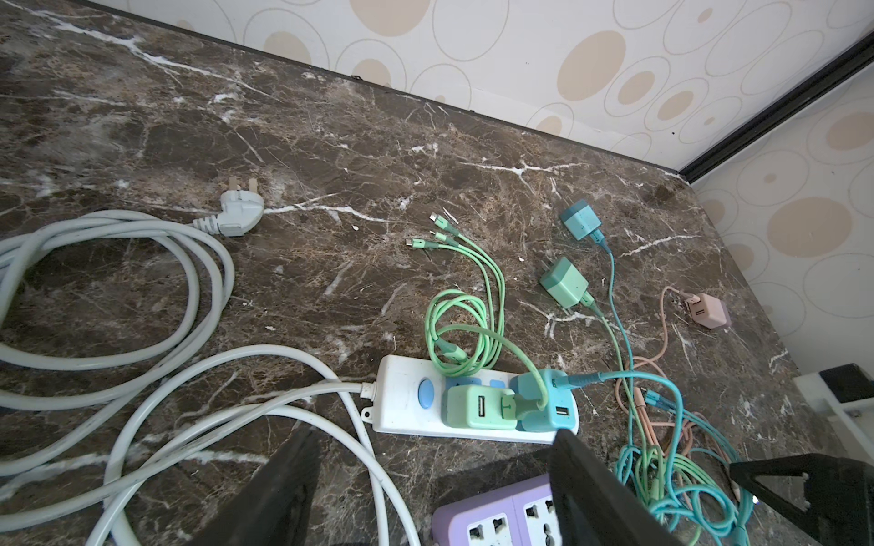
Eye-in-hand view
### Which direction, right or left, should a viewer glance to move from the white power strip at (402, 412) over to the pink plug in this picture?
Right.

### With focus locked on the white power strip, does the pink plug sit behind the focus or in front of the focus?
Behind the focus.

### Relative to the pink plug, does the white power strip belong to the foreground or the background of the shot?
The foreground.

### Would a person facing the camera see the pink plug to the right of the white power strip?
No.

